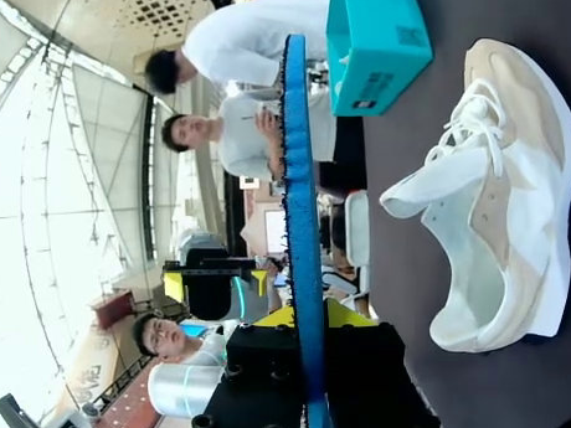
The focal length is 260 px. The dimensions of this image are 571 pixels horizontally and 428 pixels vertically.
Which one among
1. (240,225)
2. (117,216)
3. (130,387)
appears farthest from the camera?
(240,225)

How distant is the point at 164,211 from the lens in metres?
6.565

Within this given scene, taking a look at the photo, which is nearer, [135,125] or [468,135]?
[468,135]

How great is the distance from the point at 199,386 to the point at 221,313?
0.624 feet

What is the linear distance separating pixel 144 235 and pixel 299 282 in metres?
6.853

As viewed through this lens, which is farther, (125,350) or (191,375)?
(125,350)

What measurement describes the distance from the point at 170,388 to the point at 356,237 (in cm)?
119.6

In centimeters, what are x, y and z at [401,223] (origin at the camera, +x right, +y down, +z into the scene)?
(27.3, 2.5, 57.5)

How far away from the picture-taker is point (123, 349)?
14.109 ft

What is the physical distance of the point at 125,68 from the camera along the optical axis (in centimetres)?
474.1

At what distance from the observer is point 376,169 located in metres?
0.770

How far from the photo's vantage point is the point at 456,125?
0.181 m

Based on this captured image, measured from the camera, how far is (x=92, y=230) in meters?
4.402

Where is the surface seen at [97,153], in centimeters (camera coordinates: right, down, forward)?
(-414.4, -123.9, 449.9)

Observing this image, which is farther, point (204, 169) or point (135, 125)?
point (204, 169)

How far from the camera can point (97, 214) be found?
4.538m

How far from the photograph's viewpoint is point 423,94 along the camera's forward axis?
387 millimetres

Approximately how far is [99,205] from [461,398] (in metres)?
6.135

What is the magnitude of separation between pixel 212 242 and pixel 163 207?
6950 mm

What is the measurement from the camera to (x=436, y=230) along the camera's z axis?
7.90 inches

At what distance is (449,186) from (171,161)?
7401mm

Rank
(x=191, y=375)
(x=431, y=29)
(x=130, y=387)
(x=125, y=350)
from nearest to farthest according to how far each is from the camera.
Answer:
(x=431, y=29), (x=191, y=375), (x=130, y=387), (x=125, y=350)

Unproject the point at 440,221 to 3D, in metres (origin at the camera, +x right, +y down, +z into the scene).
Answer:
(0.133, 0.008, 0.198)
